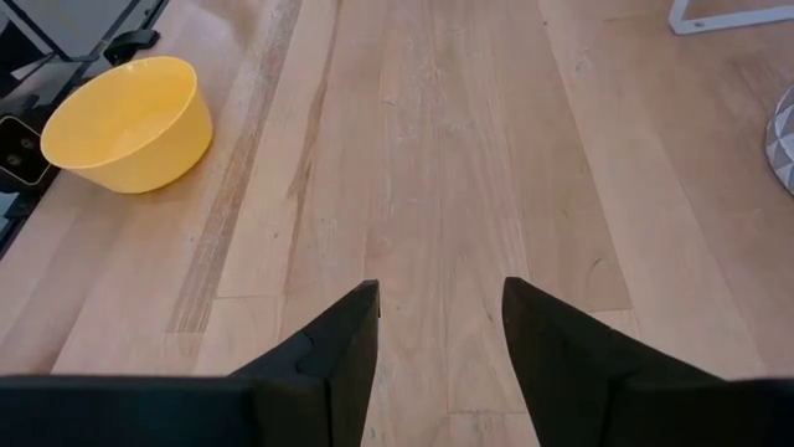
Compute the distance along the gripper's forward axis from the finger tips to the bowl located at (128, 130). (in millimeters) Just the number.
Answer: 255
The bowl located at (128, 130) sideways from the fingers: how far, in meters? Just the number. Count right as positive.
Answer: -0.244
